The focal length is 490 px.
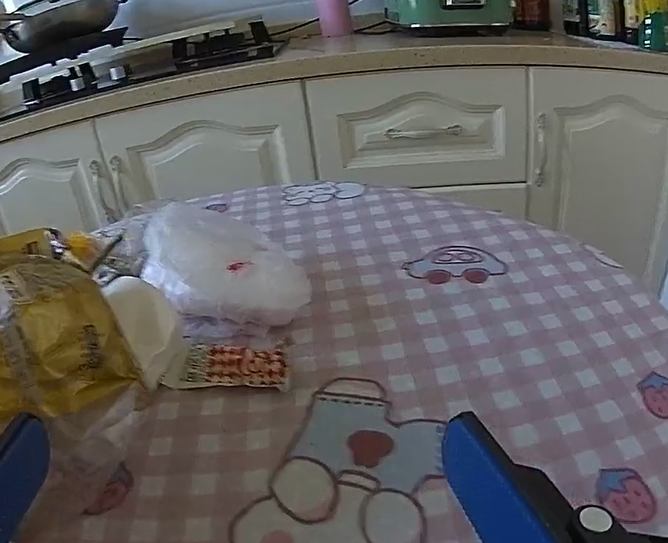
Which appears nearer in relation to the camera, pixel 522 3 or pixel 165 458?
pixel 165 458

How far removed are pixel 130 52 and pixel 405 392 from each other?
112.2 cm

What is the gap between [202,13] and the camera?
119.1 cm

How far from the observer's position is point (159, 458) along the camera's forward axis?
0.674 feet

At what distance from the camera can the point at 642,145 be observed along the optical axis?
0.814 meters

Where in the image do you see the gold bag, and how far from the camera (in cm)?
(40, 351), 16.4 cm

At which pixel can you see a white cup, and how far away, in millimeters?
(147,327), 232 millimeters

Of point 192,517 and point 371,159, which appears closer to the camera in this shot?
point 192,517

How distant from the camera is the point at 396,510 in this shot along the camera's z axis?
175 millimetres

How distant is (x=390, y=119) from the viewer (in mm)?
818

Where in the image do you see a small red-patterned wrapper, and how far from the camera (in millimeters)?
(242, 367), 246 millimeters

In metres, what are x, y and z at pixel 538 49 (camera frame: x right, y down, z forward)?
(0.374, -0.380, 0.739)

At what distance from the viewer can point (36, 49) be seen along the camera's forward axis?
91.3 cm

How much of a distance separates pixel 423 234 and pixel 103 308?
24.1 cm

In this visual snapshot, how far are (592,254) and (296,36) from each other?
1.100m

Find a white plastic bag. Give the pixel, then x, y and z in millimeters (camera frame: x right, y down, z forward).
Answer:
[222,264], at (-63, -4, 272)

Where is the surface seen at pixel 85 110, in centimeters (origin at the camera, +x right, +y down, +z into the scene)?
(-45.3, -30.9, 79.2)

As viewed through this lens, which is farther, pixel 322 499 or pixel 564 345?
pixel 564 345

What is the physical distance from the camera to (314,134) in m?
0.834

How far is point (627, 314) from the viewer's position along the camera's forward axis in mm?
258

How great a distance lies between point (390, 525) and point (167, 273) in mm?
184
